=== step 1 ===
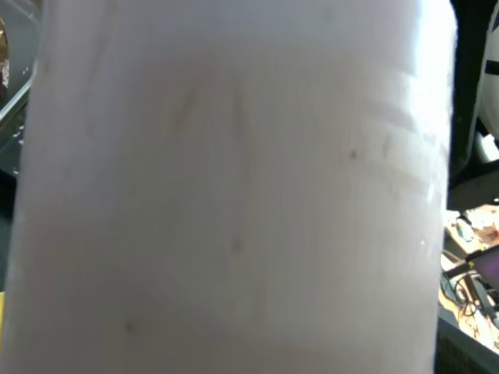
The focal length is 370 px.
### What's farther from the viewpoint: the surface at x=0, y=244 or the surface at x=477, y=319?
surface at x=477, y=319

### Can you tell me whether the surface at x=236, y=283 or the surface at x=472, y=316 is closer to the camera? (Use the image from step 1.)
surface at x=236, y=283

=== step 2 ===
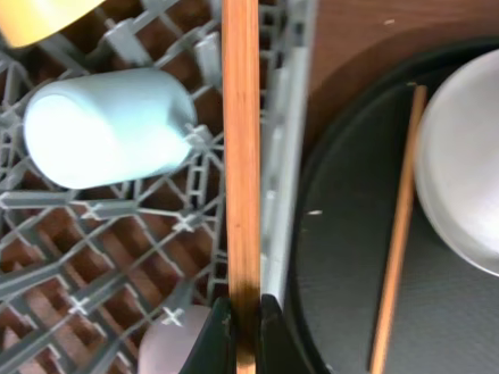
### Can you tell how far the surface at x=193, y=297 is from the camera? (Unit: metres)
0.3

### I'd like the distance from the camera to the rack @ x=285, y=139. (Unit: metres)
0.2

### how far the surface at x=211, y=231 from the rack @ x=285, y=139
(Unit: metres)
0.1

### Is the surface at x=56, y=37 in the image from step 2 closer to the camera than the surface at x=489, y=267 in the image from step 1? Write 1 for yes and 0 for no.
1

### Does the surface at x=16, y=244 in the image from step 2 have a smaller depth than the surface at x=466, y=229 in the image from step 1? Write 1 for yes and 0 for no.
1

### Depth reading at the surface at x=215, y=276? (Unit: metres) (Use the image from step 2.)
0.3

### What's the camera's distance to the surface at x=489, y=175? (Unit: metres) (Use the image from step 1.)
0.3

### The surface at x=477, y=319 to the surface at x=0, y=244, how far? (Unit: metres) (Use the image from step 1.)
2.0

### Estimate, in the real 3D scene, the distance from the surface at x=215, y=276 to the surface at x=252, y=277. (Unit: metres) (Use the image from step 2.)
0.2

